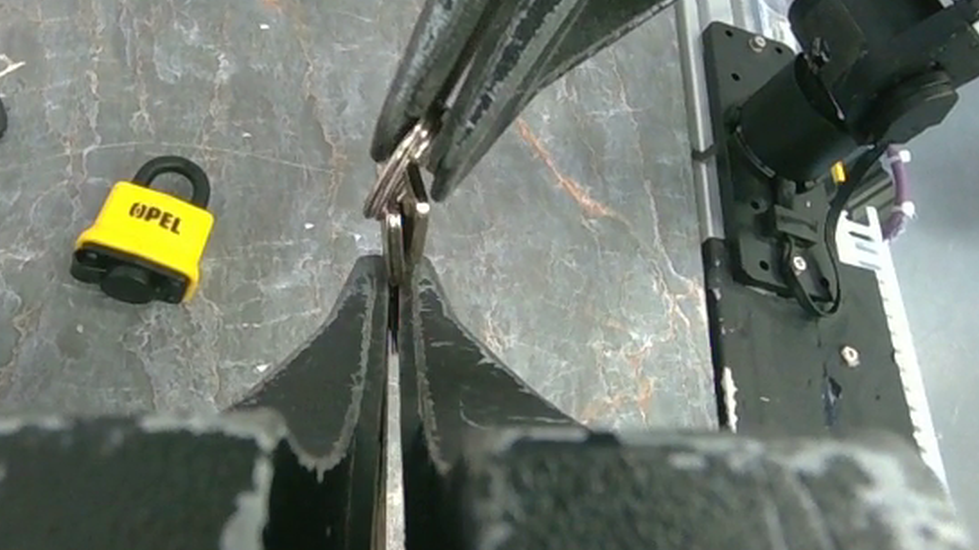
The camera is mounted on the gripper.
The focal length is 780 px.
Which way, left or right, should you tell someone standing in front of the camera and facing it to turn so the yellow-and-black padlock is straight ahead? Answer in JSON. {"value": "right"}
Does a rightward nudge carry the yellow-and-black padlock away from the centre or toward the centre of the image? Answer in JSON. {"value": "toward the centre"}
